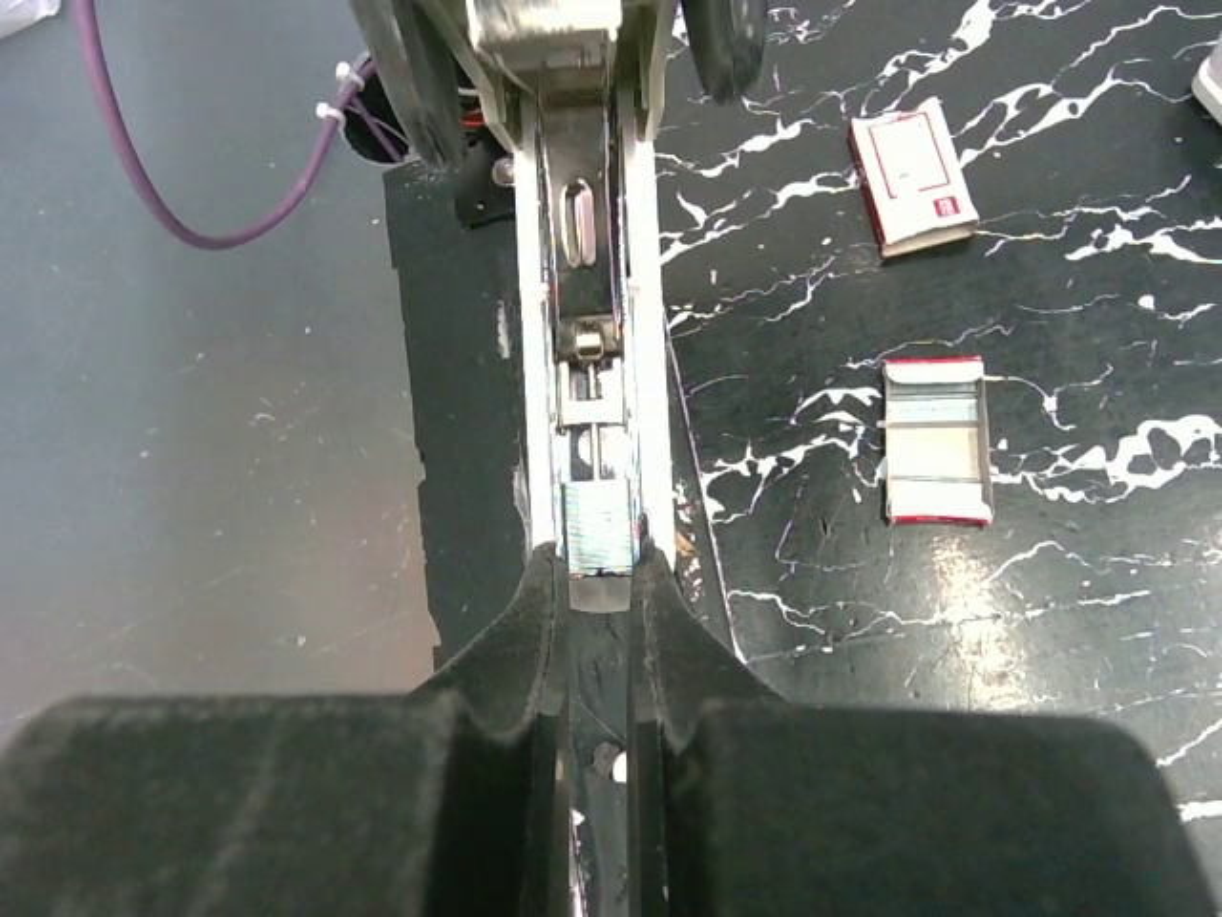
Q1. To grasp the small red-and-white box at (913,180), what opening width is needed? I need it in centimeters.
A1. 4.1

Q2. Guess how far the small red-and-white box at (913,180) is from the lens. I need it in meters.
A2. 0.331

